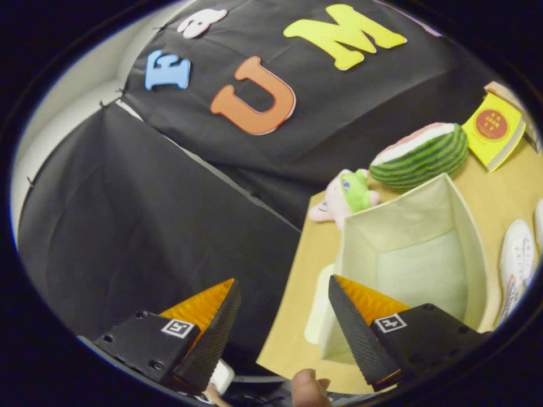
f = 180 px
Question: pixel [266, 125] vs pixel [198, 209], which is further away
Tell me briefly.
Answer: Of the pair pixel [266, 125] and pixel [198, 209], the one farther out is pixel [198, 209].

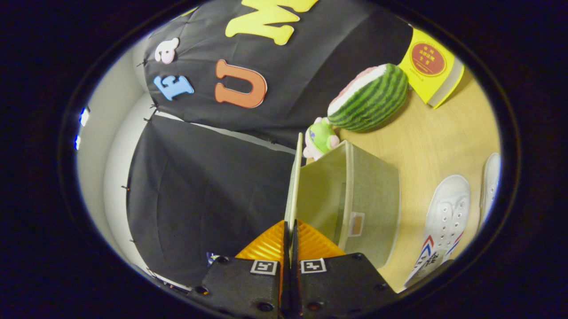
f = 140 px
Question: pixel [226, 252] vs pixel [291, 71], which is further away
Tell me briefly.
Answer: Of the pair pixel [226, 252] and pixel [291, 71], the one farther out is pixel [226, 252].

